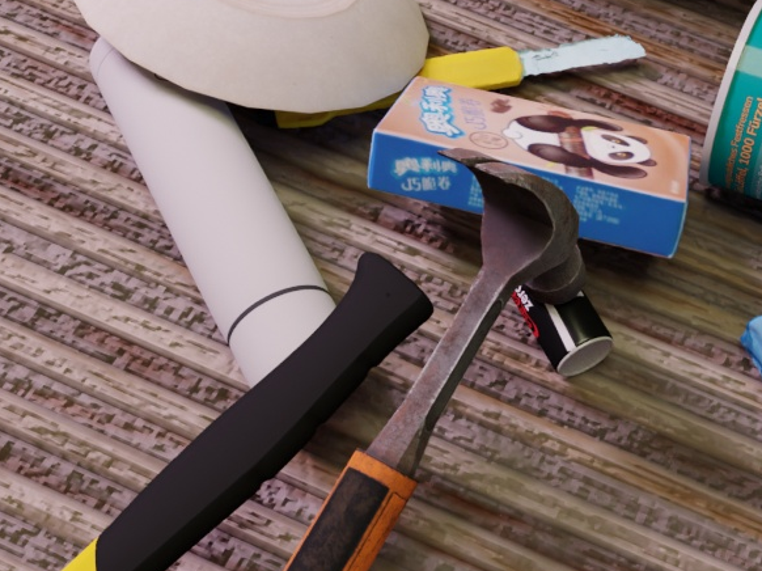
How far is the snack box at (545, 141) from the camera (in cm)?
59.8
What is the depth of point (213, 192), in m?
0.549
